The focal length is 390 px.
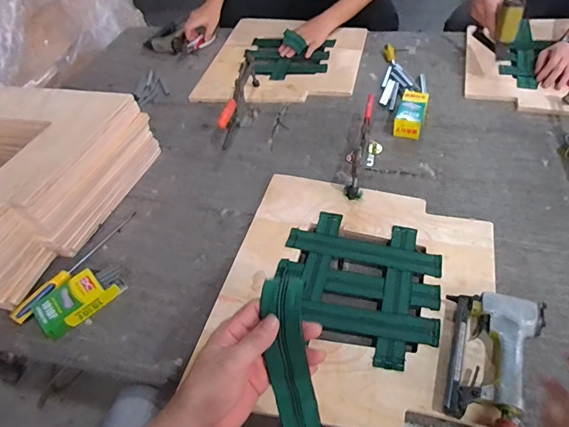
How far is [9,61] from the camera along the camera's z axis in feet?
4.087

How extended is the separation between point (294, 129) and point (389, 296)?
53.8 cm

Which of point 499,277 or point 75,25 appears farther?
point 75,25

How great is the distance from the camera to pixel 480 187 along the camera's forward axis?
32.06 inches

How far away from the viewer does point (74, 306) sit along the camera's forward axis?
0.734 m

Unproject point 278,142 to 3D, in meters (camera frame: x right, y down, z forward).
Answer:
(-0.014, -0.181, 1.005)

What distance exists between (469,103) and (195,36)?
0.930m

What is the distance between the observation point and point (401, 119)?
922mm

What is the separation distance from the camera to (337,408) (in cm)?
57.2

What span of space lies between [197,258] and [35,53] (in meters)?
1.044

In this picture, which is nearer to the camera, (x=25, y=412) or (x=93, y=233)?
(x=93, y=233)

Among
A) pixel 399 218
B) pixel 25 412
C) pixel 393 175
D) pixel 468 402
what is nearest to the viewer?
pixel 468 402

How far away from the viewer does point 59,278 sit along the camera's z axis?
0.796 metres

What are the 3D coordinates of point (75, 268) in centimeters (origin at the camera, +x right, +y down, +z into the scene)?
(-41.5, 10.9, 82.1)

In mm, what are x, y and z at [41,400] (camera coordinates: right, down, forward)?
(-688, 533, 1178)

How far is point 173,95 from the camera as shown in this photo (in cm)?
120.2

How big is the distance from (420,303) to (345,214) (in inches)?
9.31

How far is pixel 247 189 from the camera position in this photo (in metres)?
0.899

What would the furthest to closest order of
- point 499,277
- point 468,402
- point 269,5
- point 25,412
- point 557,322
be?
point 269,5
point 25,412
point 499,277
point 557,322
point 468,402

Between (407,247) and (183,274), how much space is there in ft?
1.412

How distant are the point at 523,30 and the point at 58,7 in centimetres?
164.7

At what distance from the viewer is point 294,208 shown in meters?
0.830

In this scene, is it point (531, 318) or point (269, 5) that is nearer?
point (531, 318)
